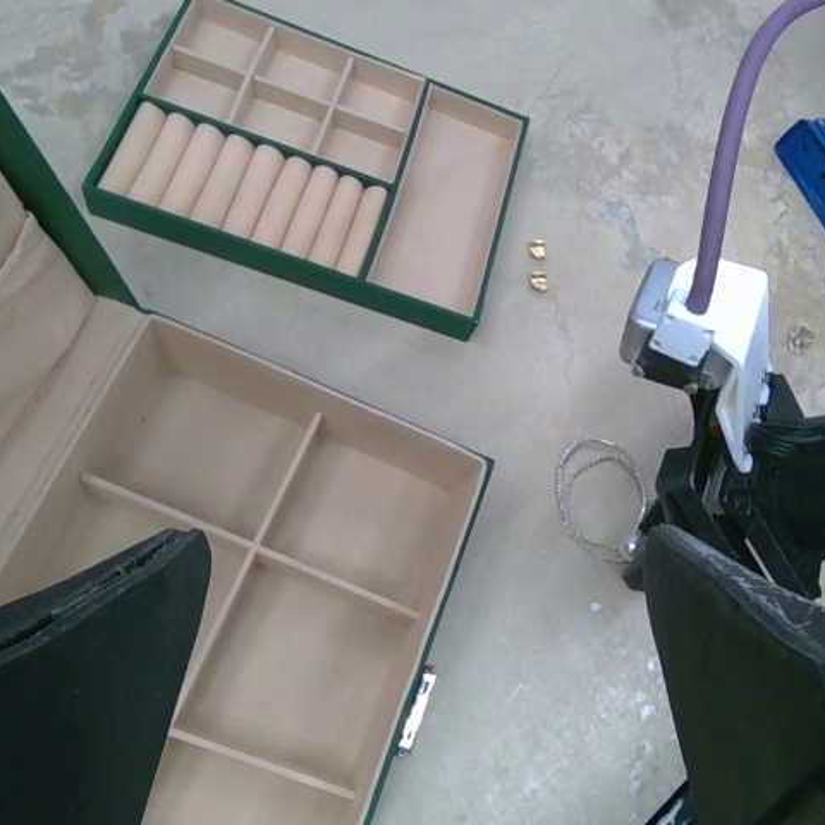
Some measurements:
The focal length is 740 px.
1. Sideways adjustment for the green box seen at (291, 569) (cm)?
left: 6.9
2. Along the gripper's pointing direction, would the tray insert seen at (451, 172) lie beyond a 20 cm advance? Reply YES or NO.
YES.
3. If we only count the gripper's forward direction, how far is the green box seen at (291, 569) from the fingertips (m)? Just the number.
0.094
